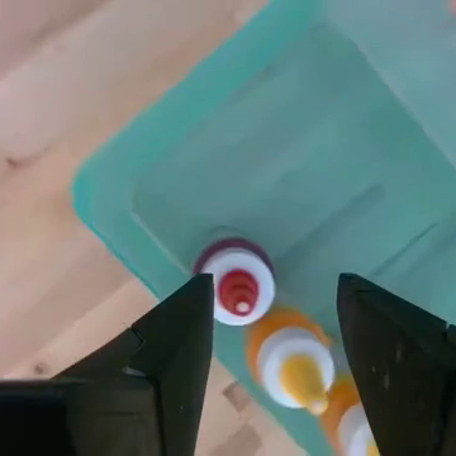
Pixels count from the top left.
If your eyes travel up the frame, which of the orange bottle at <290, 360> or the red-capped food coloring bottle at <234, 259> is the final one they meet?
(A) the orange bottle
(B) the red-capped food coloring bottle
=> B
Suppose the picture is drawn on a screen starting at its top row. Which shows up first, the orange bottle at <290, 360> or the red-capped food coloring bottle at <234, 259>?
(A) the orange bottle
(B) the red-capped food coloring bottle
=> B
